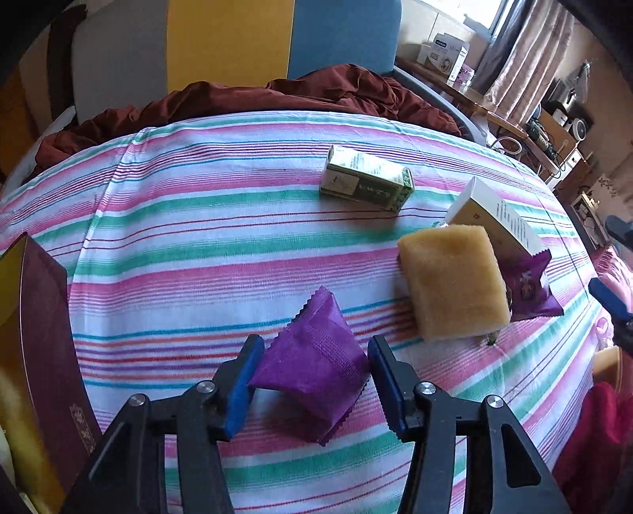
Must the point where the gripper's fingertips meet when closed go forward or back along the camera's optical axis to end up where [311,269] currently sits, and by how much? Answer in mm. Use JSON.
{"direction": "forward", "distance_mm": 25}

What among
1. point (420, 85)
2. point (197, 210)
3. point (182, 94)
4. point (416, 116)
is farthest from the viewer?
point (420, 85)

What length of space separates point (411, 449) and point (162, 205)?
0.244 m

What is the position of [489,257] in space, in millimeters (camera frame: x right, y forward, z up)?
(104, 116, 11)

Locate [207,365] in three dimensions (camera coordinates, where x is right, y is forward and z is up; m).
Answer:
(-0.058, 0.116, -0.048)

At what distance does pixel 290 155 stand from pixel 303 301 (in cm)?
14.5

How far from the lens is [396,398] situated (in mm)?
72

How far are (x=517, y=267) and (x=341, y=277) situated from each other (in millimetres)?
145

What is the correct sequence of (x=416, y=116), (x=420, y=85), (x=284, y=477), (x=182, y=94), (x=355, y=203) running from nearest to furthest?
(x=284, y=477), (x=355, y=203), (x=182, y=94), (x=416, y=116), (x=420, y=85)

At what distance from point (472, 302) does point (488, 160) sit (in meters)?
0.388

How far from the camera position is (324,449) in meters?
0.105

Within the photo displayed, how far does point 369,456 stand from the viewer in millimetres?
105

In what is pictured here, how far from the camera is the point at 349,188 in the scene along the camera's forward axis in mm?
184

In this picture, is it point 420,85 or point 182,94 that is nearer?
point 182,94

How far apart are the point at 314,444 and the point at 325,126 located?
302mm

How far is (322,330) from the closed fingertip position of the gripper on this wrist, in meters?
0.031

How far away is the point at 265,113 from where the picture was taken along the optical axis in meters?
0.247

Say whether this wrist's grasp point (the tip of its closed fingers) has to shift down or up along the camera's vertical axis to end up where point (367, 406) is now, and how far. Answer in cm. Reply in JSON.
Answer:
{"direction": "down", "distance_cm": 3.9}

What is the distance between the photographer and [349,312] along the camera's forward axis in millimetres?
146

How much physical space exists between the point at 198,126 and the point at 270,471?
320 millimetres

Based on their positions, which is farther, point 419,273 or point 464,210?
point 464,210

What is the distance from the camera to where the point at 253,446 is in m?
0.099

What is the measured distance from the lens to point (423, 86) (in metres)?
0.543

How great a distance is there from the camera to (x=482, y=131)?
0.696 meters

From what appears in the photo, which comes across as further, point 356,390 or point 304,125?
point 304,125

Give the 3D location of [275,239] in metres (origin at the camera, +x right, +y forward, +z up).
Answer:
(-0.026, 0.162, 0.025)

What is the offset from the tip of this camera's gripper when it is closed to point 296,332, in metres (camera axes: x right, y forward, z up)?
(-0.008, -0.028, 0.010)
